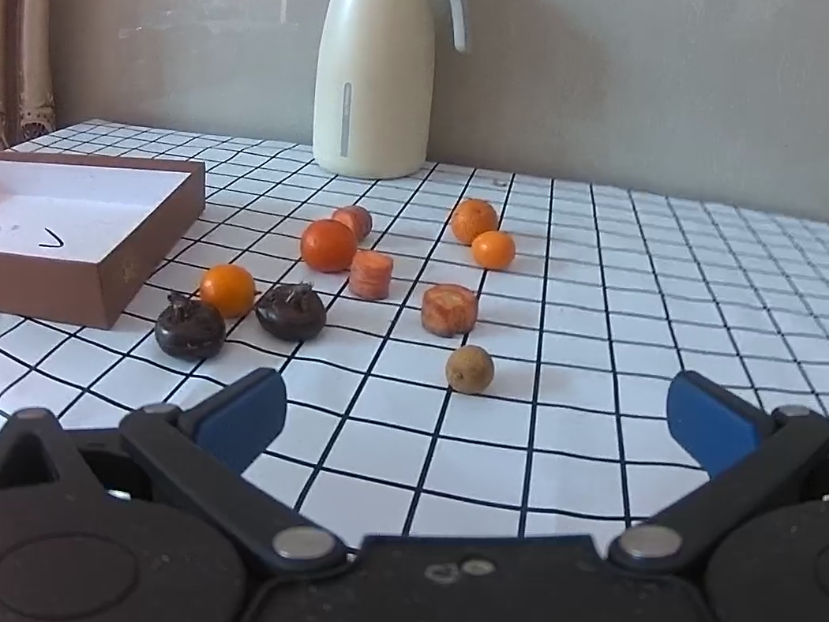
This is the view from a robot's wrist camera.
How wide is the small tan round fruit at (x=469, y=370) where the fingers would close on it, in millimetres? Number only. 27
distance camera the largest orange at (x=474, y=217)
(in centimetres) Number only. 49.8
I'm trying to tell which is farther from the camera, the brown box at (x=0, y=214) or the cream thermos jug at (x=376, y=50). cream thermos jug
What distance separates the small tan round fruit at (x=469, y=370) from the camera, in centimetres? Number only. 31.2
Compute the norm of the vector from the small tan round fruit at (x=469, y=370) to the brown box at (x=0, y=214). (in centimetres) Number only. 48.3
